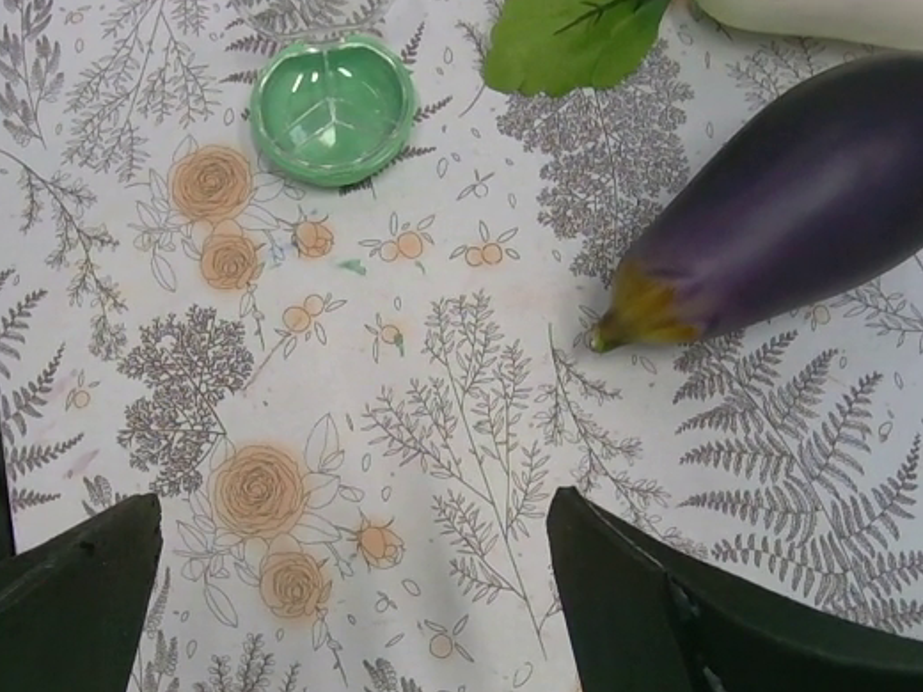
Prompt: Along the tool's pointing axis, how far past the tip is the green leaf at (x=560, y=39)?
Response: About 0.260 m.

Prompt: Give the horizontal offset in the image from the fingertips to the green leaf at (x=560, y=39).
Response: 0.092 m to the right.

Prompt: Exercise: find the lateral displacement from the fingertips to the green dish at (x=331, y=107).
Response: 0.014 m to the left.

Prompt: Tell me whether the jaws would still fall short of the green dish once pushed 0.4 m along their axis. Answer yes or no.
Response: No.

